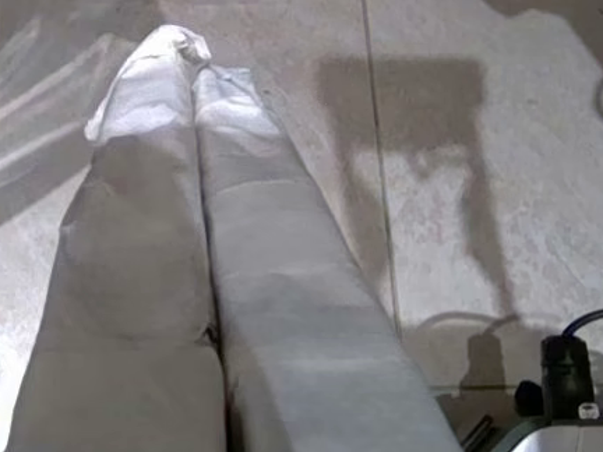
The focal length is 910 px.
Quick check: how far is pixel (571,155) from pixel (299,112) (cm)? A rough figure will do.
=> 24 cm or so.
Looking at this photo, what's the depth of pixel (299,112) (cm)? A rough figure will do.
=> Depth: 81 cm.
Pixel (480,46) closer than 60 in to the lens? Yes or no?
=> Yes.
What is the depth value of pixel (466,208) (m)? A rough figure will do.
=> That's 0.82 m.
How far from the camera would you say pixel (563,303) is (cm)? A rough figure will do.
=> Approximately 82 cm.
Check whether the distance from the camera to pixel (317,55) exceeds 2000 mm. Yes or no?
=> No.
